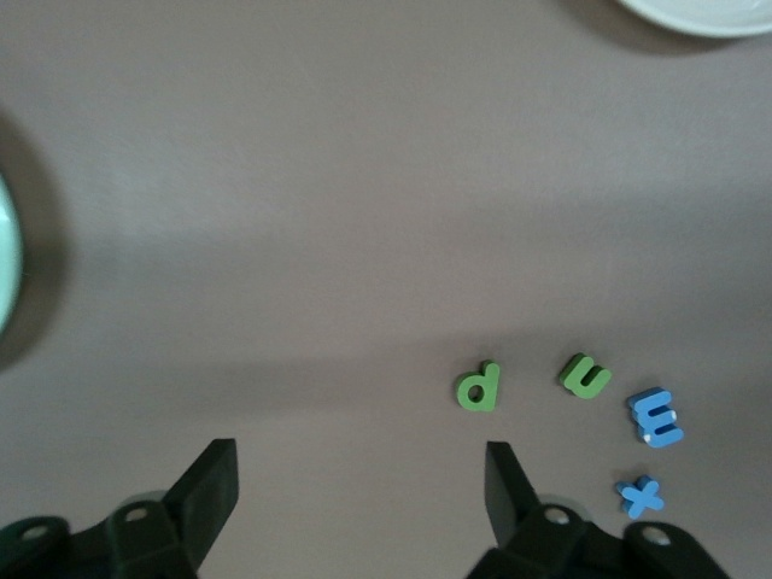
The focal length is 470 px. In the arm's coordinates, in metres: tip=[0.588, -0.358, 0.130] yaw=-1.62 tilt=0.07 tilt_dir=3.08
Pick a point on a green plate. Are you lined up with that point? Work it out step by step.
Green plate: pixel (9, 222)
Spot straight below the gripper: (373, 359)
Offset right in the picture ≈ -0.199 m
Offset up in the picture ≈ 0.091 m
Picture right, in the arm's axes = (cos(yaw), sin(yaw)) = (cos(-1.62), sin(-1.62)) = (-0.049, -0.999)
Picture up, in the arm's axes = (-sin(yaw), cos(yaw)) = (0.999, -0.049)
Move = offset right × picture right + offset up × picture up = -0.199 × (-0.049, -0.999) + 0.091 × (0.999, -0.049) = (0.101, 0.194) m
Goal = tip + move = (0.588, -0.358) + (0.101, 0.194) = (0.689, -0.164) m
Length of the move = √(0.101² + 0.194²) = 0.219 m
Lined up (within 0.02 m)? 0.219 ≥ 0.02, so no
